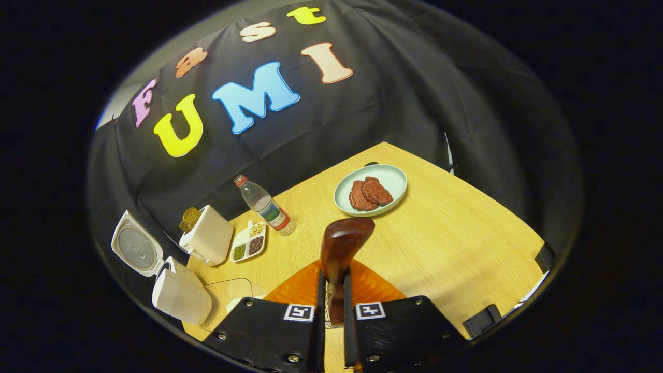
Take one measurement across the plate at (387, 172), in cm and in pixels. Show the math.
Physical size ≈ 20.5 cm
Edge pixels: (334, 202), (406, 178)
Apparent size = √((406 − 334)² + (202 − 178)²) = 76 px
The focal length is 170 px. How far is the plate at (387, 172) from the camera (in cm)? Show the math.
Depth = focal length × physical size / apparent size = 170 × 20.5 / 76 = 45.9 cm
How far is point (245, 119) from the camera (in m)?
0.608
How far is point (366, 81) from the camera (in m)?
0.596
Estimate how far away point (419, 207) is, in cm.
33.3
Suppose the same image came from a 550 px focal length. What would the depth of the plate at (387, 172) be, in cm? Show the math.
Depth = focal length × physical size / apparent size = 550 × 20.5 / 76 = 148.4 cm
